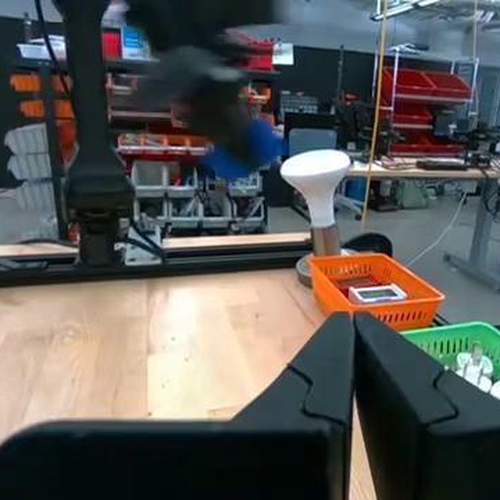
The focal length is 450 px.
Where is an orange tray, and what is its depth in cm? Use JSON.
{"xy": [407, 314], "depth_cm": 48.3}
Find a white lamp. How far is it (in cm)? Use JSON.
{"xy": [314, 168], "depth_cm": 58.7}
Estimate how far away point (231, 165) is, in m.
0.373
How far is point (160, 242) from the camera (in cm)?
70.7
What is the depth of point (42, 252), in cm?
65.4
